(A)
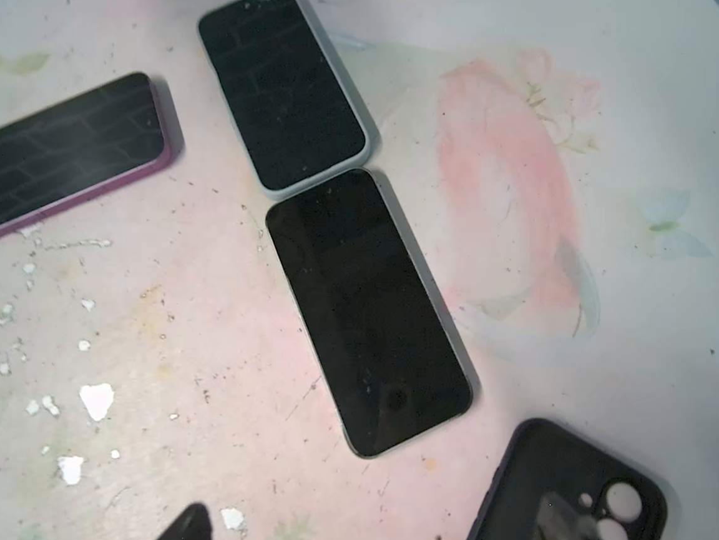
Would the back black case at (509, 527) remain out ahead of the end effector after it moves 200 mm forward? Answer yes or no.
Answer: no
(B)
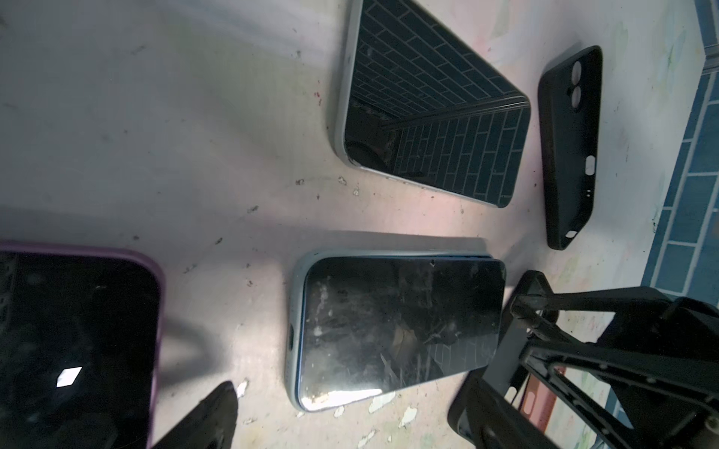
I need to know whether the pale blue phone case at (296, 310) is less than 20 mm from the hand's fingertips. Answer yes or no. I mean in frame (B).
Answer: no
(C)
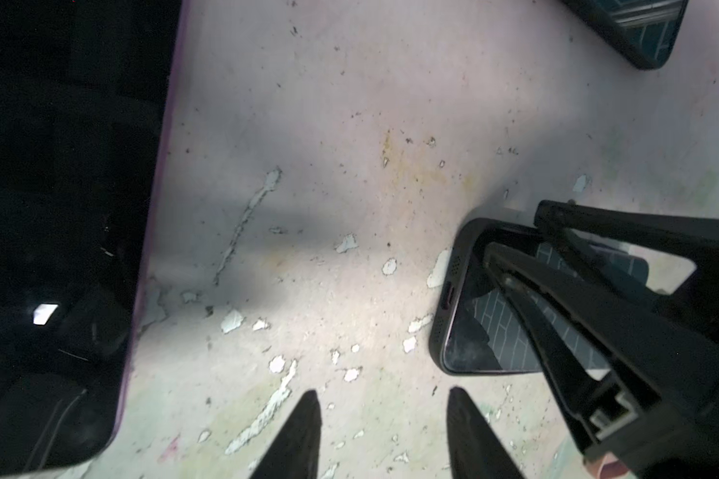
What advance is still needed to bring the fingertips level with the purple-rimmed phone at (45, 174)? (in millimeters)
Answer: Looks like 17 mm.
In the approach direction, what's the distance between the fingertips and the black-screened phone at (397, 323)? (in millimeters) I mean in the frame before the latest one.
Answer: Something like 41 mm.
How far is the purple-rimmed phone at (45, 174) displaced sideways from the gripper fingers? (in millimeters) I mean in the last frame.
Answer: 83 mm left, roughly.
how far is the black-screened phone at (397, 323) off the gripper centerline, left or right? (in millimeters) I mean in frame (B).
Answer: My estimate is 26 mm right.
